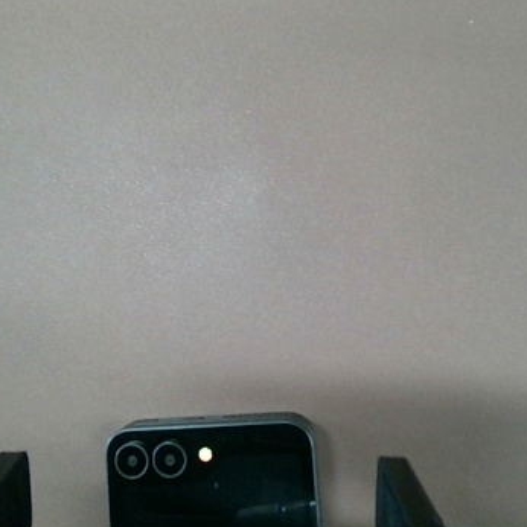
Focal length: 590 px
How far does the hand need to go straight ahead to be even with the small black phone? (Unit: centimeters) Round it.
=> 3 cm.
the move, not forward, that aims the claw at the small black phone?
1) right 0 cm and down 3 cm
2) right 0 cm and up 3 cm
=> 1)
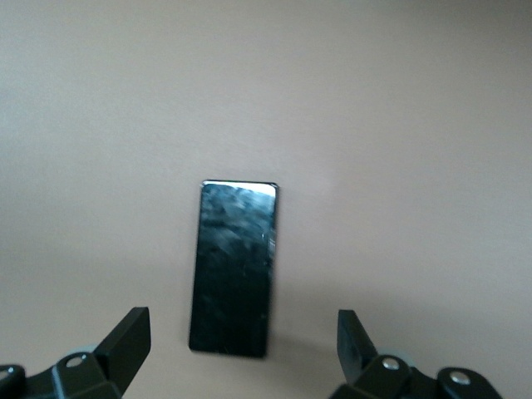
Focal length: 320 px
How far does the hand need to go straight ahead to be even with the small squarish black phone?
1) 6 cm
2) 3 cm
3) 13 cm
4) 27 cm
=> 3)
